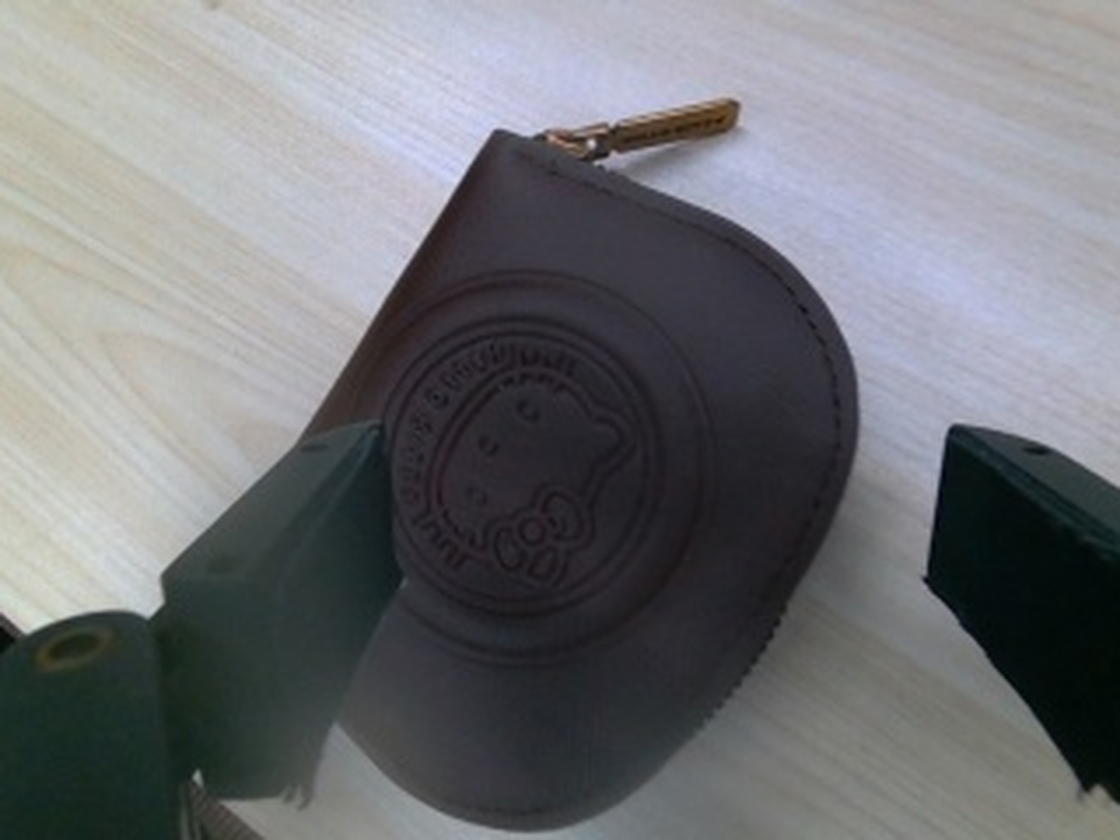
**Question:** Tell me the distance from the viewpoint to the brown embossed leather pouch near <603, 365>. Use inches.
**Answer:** The camera sees the brown embossed leather pouch near <603, 365> at a depth of 4.9 in.

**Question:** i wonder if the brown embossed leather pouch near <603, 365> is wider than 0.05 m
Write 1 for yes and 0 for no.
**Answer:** 1

